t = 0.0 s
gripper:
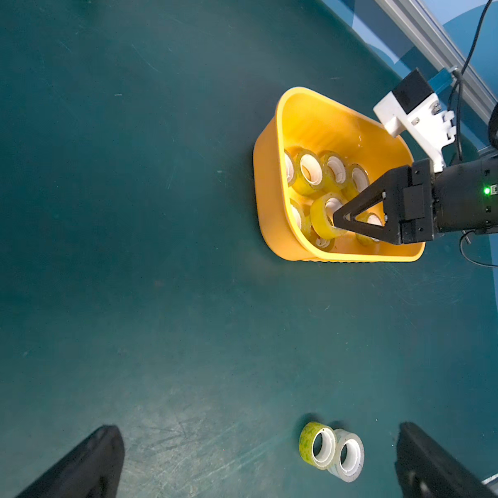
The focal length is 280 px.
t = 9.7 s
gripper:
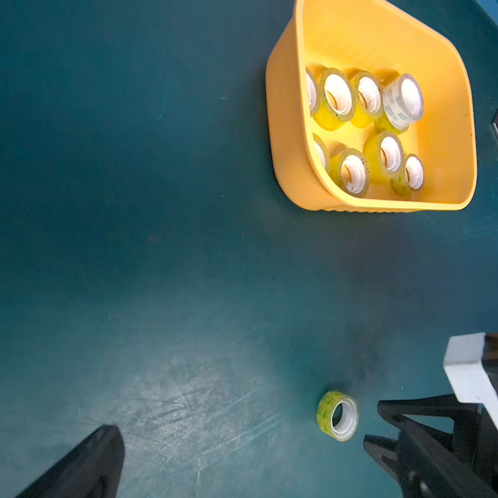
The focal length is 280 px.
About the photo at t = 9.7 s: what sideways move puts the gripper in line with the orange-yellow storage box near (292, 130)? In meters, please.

right: 0.023 m

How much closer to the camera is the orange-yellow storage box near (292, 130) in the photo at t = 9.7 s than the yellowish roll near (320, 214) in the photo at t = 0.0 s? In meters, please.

0.111 m

